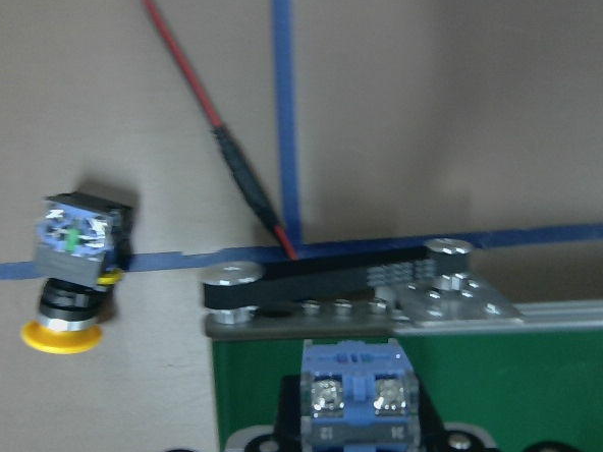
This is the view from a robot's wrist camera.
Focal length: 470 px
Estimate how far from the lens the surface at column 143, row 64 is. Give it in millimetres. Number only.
242
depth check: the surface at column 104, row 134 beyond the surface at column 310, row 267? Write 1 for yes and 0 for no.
1
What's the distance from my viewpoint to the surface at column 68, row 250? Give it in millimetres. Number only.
237
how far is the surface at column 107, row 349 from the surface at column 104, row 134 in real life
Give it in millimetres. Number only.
124
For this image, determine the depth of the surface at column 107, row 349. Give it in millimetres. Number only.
279
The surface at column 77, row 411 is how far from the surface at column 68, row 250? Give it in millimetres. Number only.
115
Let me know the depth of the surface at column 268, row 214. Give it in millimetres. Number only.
252
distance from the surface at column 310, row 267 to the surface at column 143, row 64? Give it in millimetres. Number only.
134
